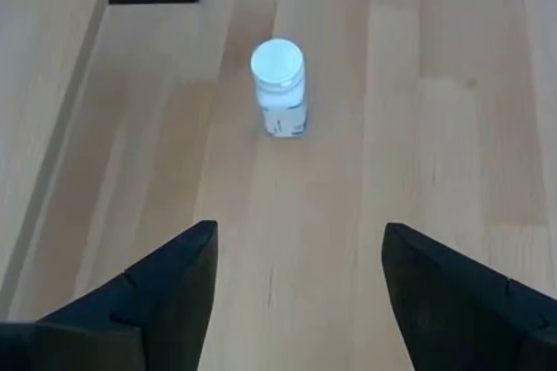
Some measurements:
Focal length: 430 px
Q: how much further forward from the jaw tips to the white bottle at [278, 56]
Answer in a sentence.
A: The approach-axis offset between the TCP and the white bottle at [278, 56] is 23.4 cm.
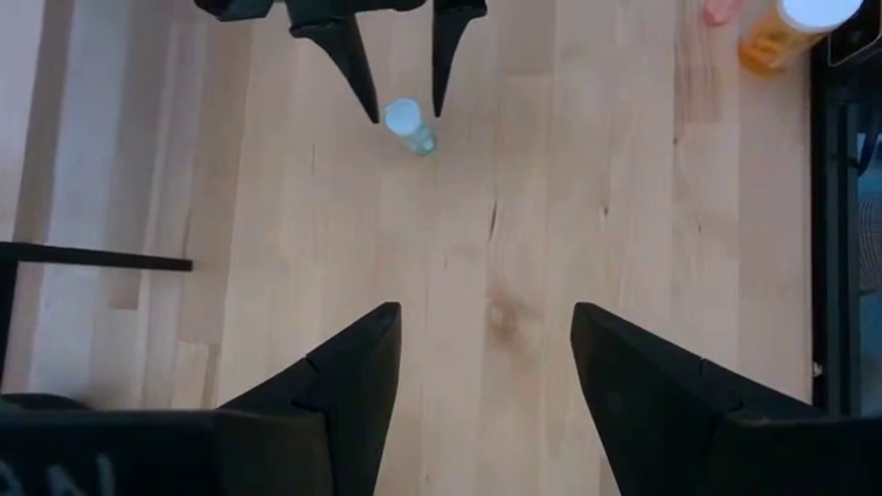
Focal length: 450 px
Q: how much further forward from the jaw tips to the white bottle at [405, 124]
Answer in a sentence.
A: The approach-axis offset between the TCP and the white bottle at [405, 124] is 23.8 cm.
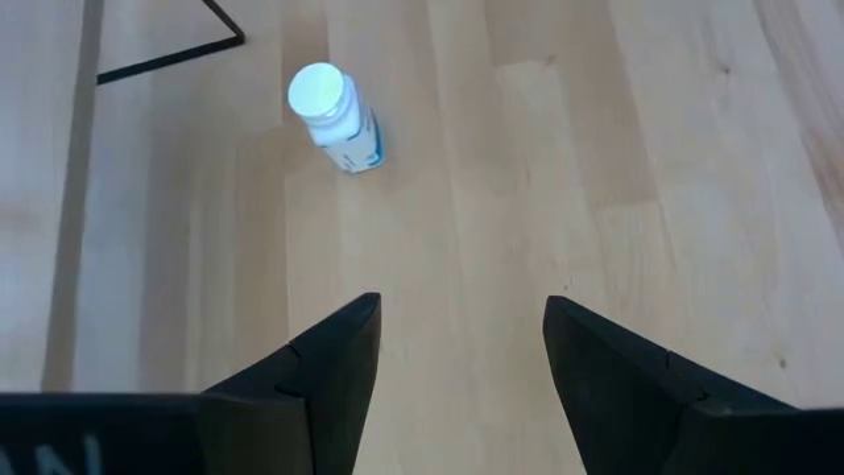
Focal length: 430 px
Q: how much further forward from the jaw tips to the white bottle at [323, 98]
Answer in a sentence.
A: The approach-axis offset between the TCP and the white bottle at [323, 98] is 18.9 cm.
